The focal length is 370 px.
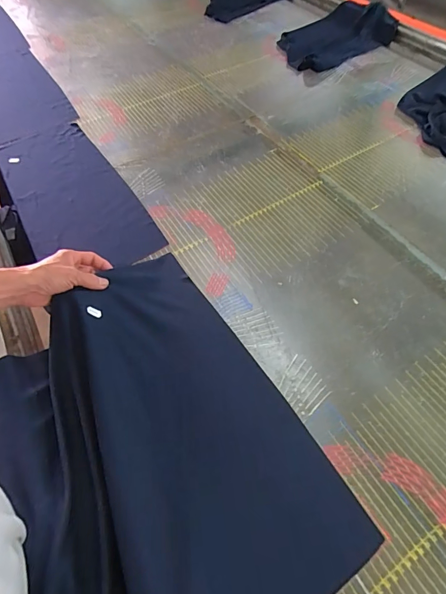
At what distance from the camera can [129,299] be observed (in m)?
0.584

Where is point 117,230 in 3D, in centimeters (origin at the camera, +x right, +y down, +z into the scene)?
(-19.1, -12.6, 68.4)

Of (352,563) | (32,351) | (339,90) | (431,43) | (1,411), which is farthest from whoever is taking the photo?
(431,43)

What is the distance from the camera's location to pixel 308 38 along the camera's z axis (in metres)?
1.066

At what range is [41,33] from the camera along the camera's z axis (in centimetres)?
120.3

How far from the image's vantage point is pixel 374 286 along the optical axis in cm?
58.9

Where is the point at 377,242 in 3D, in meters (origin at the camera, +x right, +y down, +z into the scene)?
(0.273, -0.099, 0.639)

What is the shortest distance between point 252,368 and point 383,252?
1.002 ft

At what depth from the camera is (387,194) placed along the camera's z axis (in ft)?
2.303

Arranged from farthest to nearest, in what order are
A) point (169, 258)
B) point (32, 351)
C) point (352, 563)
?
point (169, 258) > point (32, 351) > point (352, 563)

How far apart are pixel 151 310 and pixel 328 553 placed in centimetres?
36.8

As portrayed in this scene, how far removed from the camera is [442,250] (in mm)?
626

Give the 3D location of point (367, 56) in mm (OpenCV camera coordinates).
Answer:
(424, -711, 1007)

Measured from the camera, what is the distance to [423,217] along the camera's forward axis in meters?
0.663

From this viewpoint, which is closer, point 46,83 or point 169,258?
point 169,258

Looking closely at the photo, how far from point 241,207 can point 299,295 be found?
0.220 m

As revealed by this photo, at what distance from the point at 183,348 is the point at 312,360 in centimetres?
18.3

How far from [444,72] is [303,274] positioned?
0.786 m

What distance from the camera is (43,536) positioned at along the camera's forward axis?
0.425 m

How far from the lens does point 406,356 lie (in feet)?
1.734

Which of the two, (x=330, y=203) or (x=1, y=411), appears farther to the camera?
(x=330, y=203)

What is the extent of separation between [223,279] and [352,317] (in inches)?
8.35

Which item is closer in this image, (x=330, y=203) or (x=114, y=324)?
(x=114, y=324)
